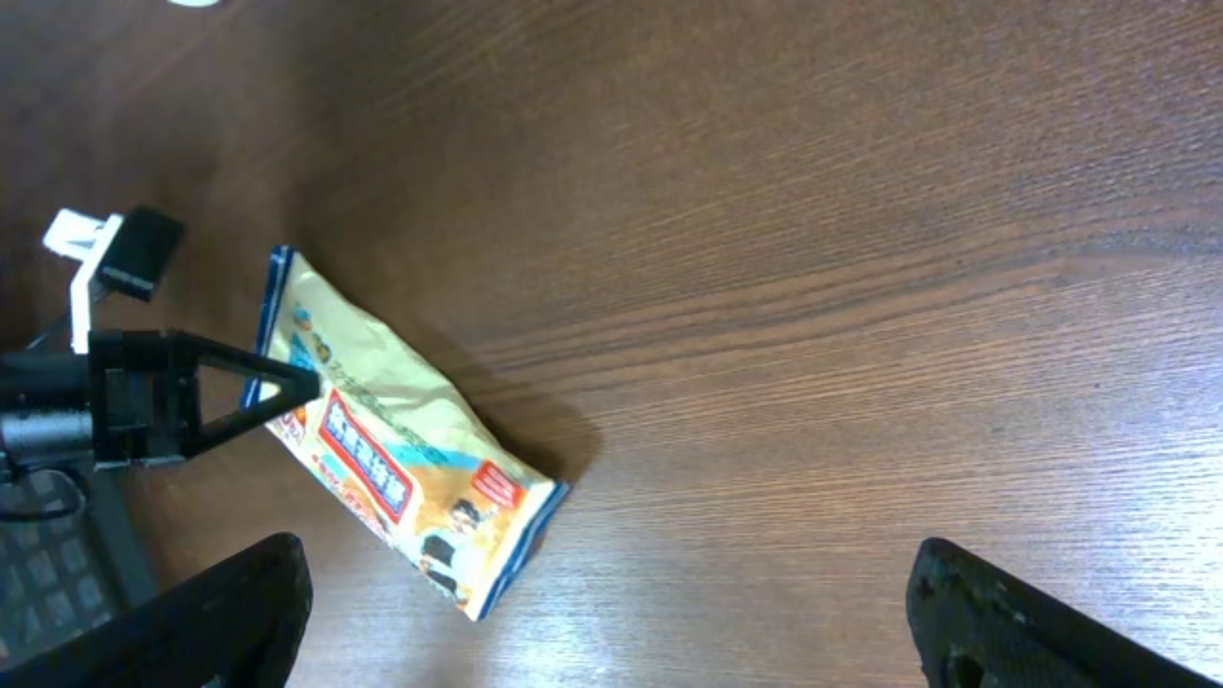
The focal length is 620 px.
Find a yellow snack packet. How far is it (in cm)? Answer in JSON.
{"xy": [388, 438], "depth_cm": 37.9}
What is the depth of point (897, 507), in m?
0.276
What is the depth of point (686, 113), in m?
0.276
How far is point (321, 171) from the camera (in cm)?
37.6
